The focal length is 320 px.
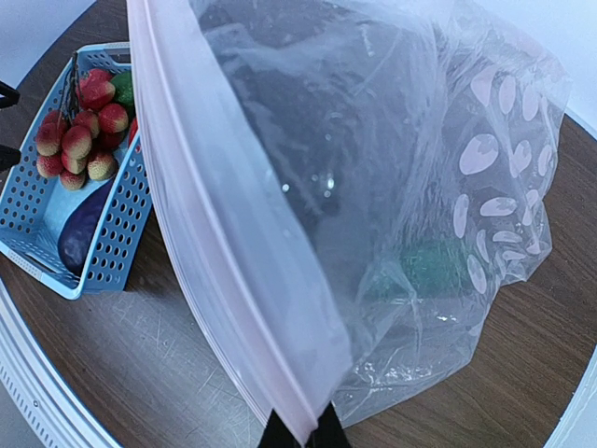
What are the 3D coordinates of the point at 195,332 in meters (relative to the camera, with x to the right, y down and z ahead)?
(-0.111, 0.114, 0.301)

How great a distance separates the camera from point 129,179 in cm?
27.7

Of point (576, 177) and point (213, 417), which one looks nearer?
point (213, 417)

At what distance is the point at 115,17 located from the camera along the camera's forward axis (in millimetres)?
459

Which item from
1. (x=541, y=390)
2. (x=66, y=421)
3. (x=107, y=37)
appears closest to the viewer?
(x=541, y=390)

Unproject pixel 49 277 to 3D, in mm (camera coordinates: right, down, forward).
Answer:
(-252, 55, 242)

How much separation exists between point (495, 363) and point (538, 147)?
0.878ft

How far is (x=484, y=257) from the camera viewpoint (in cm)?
29.2

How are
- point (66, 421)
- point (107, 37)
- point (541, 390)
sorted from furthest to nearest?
point (107, 37)
point (66, 421)
point (541, 390)

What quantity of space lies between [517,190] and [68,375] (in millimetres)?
596

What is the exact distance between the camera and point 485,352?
10.71 inches

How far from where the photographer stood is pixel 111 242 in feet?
0.902

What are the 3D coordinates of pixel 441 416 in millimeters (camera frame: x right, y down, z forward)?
(141, 198, 259)

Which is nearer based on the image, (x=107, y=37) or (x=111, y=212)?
(x=111, y=212)

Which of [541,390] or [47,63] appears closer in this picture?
[541,390]

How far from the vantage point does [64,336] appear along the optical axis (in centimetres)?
30.7

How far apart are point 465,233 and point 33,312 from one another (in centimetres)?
55.9

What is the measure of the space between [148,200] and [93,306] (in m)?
0.151

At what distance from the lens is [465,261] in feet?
0.948

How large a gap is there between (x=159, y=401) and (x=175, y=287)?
0.132m

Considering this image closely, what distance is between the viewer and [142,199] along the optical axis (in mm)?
310

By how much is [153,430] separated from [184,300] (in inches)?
6.36

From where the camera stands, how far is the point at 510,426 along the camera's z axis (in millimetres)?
245
